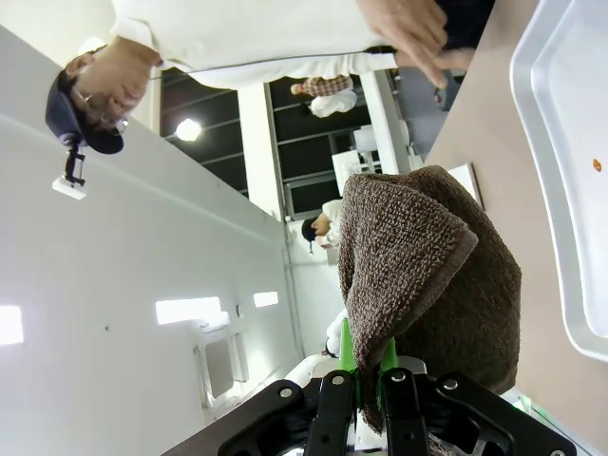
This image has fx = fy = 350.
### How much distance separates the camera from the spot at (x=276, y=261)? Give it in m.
5.417 m, roughly.

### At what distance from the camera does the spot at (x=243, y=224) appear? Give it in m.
Looks like 4.527 m.

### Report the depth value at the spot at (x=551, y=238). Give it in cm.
Close to 36.9 cm.

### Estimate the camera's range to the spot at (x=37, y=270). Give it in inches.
That's 56.6 in.

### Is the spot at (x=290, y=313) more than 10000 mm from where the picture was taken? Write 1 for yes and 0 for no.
0

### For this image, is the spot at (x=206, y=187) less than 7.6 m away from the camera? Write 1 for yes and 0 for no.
1

